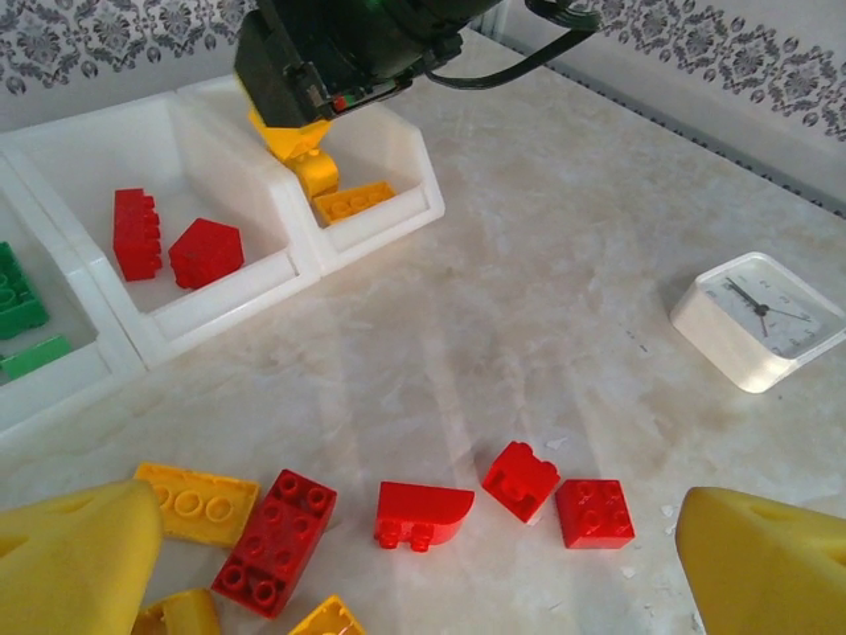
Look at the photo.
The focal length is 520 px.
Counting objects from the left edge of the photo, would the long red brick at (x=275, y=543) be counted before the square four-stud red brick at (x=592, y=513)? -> Yes
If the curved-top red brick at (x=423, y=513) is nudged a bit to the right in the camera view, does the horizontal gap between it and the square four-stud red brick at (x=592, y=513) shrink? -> Yes
